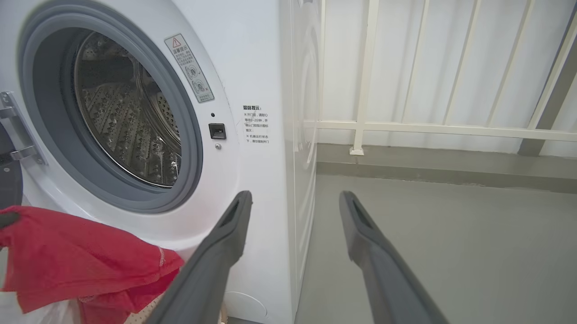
the spot at <504, 118> camera depth: 111.3 cm
deeper of the spot at <510, 31> and the spot at <281, 272>: the spot at <510, 31>
d(the white railing at <405, 128>, the spot at <138, 47>): 118.5 cm
deeper object, the spot at <224, 174> vs the white railing at <405, 128>: the white railing at <405, 128>
farther from camera (the spot at <202, 42> vs the spot at <409, 85>): the spot at <409, 85>
true distance the spot at <510, 31> to the spot at <224, 174>: 143.0 cm
Euclidean the spot at <281, 272>–the spot at <504, 118>: 144.1 cm
